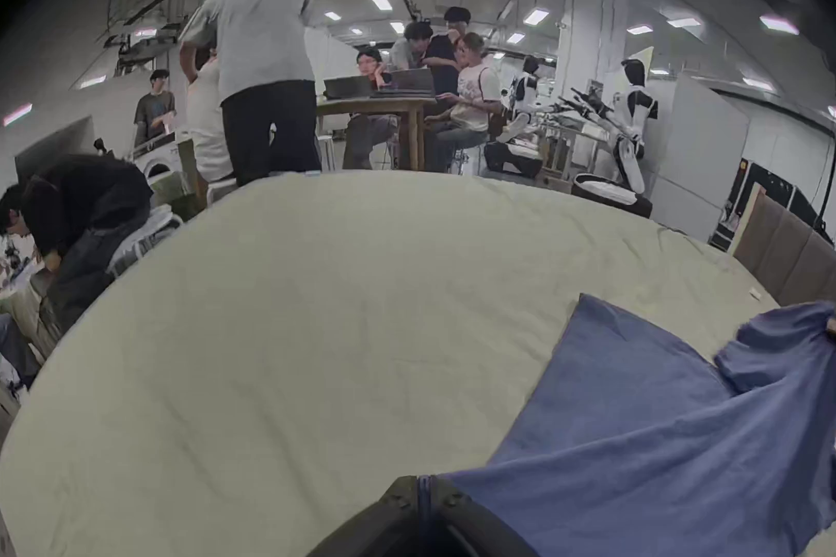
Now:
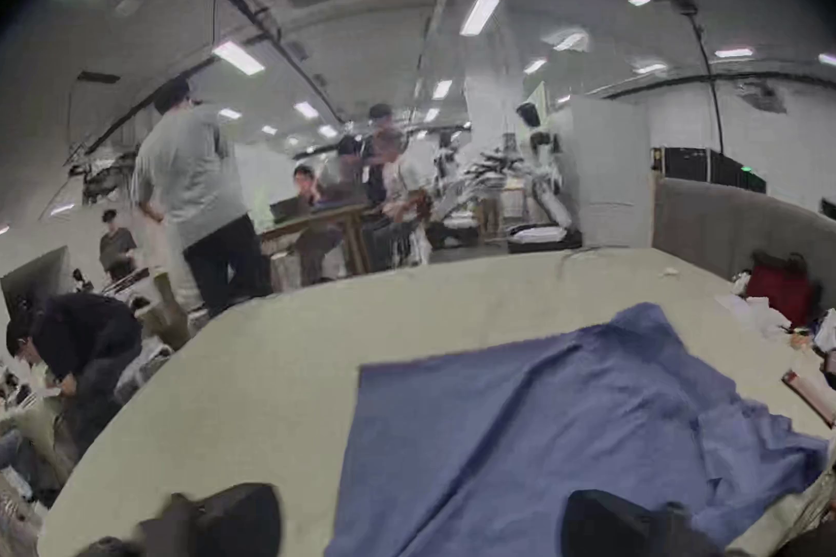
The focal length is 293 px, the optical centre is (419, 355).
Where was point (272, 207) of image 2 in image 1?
[328, 82]
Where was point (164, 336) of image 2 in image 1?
[176, 206]
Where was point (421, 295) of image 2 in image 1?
[510, 214]
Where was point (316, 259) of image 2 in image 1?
[362, 151]
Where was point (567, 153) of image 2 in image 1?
[660, 125]
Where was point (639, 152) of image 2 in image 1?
[730, 155]
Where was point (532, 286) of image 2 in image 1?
[635, 249]
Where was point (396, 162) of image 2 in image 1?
[476, 68]
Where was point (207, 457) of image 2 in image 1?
[190, 388]
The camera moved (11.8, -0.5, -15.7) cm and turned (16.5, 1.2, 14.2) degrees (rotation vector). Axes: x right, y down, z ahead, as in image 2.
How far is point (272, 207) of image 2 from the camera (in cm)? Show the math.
In image 1: (328, 82)
Lens distortion: too large to triangulate
Estimated depth ~ 184.2 cm
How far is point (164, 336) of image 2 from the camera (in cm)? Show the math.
In image 1: (176, 206)
Lens distortion: too large to triangulate
Estimated depth ~ 145.7 cm
